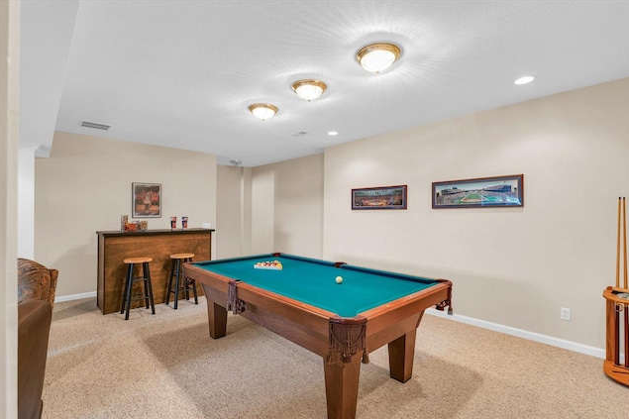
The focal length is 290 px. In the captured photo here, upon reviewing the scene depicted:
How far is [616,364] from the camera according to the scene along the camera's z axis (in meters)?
2.43

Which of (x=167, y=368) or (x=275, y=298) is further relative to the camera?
(x=167, y=368)

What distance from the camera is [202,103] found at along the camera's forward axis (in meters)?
3.26

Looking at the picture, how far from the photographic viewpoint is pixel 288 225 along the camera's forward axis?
663 centimetres

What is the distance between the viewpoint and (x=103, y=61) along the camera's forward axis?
2.35 metres

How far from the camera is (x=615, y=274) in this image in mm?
2640

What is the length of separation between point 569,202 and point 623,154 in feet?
1.86

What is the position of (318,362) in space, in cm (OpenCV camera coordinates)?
(4, 138, 264)

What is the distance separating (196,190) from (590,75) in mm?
5725

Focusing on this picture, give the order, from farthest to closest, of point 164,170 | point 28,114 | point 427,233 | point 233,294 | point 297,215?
point 297,215, point 164,170, point 427,233, point 28,114, point 233,294

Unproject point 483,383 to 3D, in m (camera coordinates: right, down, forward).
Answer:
(1.33, 1.37, 2.29)

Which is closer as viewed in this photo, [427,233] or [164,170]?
[427,233]

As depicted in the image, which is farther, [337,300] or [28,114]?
[28,114]

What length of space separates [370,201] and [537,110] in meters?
2.30

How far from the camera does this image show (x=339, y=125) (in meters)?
4.06

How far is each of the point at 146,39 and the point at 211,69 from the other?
535 millimetres

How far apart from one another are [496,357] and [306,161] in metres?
4.64

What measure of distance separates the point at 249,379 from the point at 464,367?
1828 millimetres

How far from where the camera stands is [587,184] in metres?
2.80

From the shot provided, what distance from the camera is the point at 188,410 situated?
1.97 metres

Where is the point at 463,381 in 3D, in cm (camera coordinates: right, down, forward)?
(118, 137, 232)

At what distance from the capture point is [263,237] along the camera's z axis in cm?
731

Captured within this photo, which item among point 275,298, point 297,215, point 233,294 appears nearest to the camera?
point 275,298
